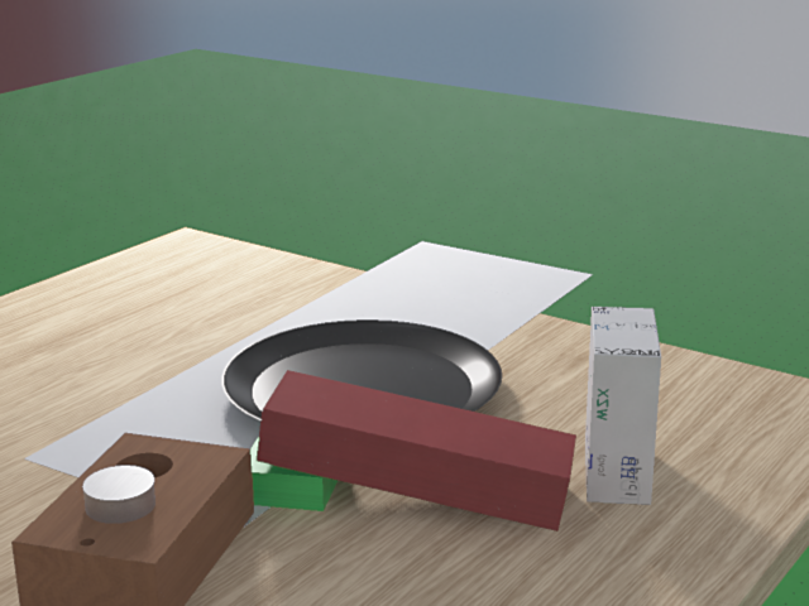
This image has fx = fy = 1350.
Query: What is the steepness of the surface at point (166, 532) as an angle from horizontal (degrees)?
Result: roughly 0 deg
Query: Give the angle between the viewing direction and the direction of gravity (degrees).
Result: roughly 68 deg
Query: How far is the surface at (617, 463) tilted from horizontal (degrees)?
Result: roughly 90 deg
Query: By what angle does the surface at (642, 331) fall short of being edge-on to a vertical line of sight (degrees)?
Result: roughly 90 deg
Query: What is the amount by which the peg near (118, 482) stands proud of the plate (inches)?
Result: roughly 0.7 inches
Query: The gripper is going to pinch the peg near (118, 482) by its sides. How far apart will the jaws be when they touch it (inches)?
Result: roughly 1.7 inches
